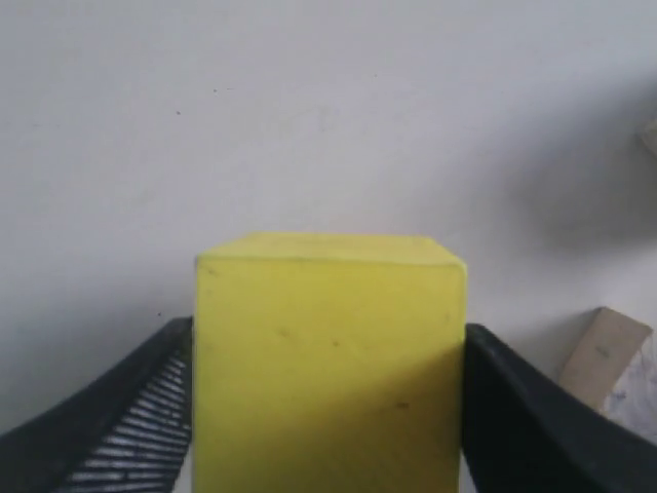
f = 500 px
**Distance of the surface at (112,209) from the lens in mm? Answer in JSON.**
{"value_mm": 225}

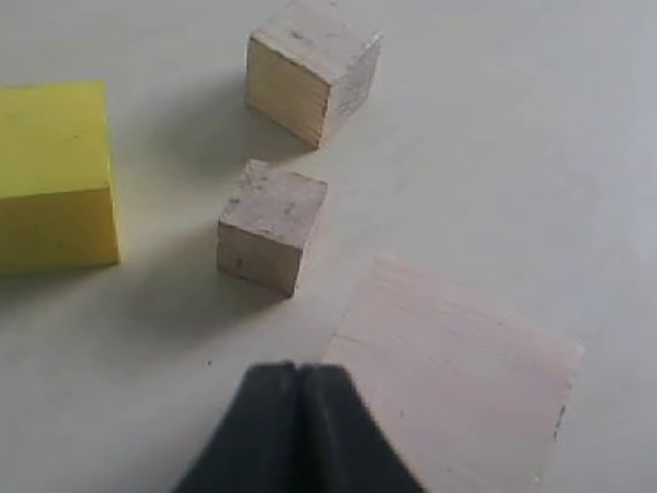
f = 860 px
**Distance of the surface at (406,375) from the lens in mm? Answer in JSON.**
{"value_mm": 299}

